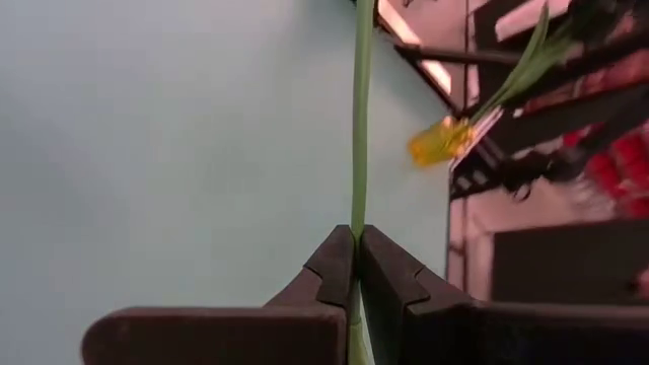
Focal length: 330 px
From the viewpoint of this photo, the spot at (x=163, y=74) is 0.325 metres away.
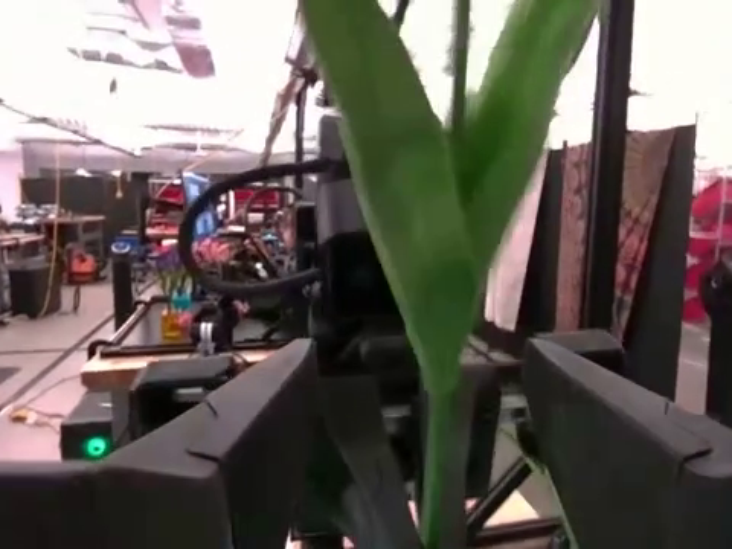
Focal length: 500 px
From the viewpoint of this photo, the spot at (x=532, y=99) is 0.116 metres away.
